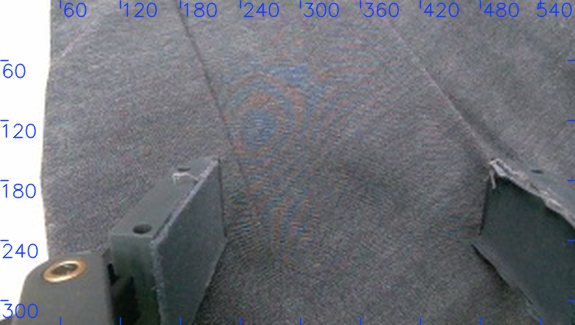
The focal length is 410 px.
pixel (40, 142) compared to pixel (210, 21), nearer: pixel (40, 142)
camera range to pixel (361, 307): 3.6 inches
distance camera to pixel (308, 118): 4.5 inches
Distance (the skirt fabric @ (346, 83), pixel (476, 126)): 1.6 inches
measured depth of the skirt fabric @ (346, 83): 4.8 inches
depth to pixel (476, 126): 4.3 inches
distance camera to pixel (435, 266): 3.6 inches
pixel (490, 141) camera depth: 4.1 inches
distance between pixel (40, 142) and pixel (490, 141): 4.9 inches
